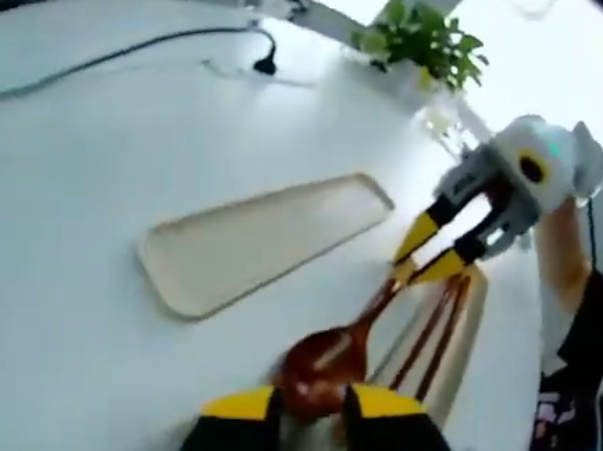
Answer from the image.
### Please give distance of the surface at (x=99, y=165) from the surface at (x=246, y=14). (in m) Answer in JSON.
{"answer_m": 0.873}

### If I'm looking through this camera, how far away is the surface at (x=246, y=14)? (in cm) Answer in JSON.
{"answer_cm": 74.2}

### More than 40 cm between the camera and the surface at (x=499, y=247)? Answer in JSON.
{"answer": false}

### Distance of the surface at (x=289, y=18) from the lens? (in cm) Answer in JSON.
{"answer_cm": 256.5}

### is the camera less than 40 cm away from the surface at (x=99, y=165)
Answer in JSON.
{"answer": true}

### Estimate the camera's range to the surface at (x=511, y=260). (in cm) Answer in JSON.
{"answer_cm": 45.8}

